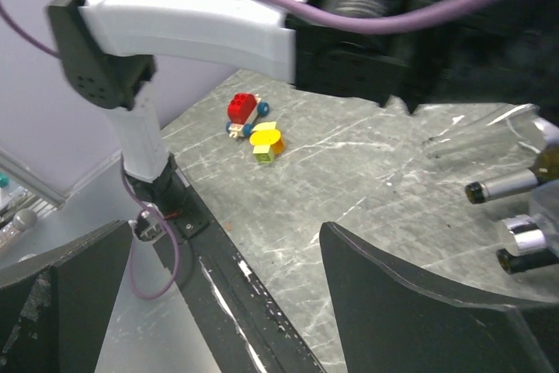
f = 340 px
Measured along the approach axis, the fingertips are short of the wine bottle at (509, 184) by 18.5 centimetres.
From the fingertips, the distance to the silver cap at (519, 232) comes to 30.1 centimetres.
